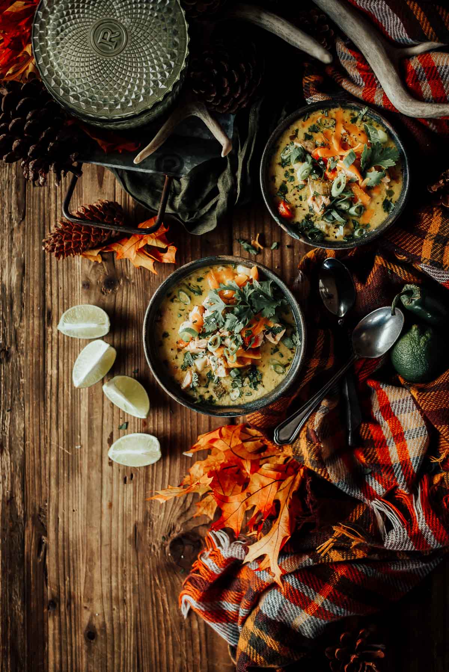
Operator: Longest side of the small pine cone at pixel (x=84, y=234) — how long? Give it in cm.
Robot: The maximum extent of the small pine cone at pixel (x=84, y=234) is roughly 8.8 cm.
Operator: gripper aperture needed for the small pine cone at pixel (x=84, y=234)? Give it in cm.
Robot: The estimated width of the small pine cone at pixel (x=84, y=234) is 4.0 cm.
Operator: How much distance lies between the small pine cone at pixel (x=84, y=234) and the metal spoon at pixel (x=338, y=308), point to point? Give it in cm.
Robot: Measured in 3D, the distance from the small pine cone at pixel (x=84, y=234) to the metal spoon at pixel (x=338, y=308) is 26.9 cm.
